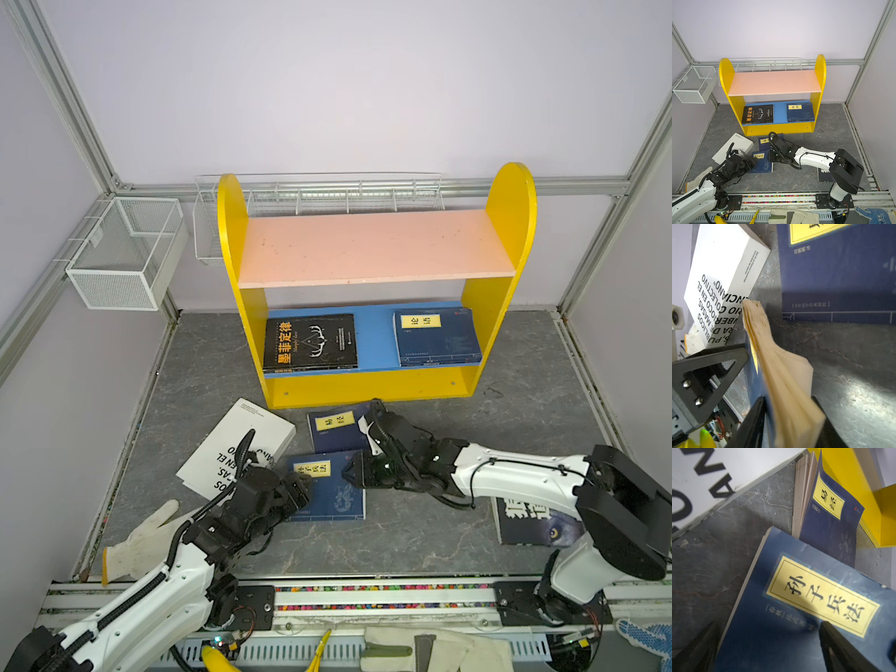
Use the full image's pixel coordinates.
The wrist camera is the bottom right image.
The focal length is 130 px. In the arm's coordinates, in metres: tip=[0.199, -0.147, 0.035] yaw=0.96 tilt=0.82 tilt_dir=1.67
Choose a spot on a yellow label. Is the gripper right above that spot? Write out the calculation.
Yellow label: pixel (798, 603)
Spot straight below the gripper: (765, 631)
Gap right in the image ≈ 0.022 m
Gap up in the image ≈ 0.018 m
Image right, in the arm's axes = (cos(yaw), sin(yaw)) = (cos(0.96), sin(0.96)) = (0.574, 0.819)
Image up, in the arm's axes = (-sin(yaw), cos(yaw)) = (-0.819, 0.574)
Move = gap right × image right + gap up × image up = 0.022 × (0.574, 0.819) + 0.018 × (-0.819, 0.574) = (-0.002, 0.028) m
Target = tip + move = (0.199, -0.147) + (-0.002, 0.028) = (0.197, -0.119) m
Length of the move = √((-0.002)² + 0.028²) = 0.028 m
Lined up (within 0.02 m)? 0.028 ≥ 0.02, so no
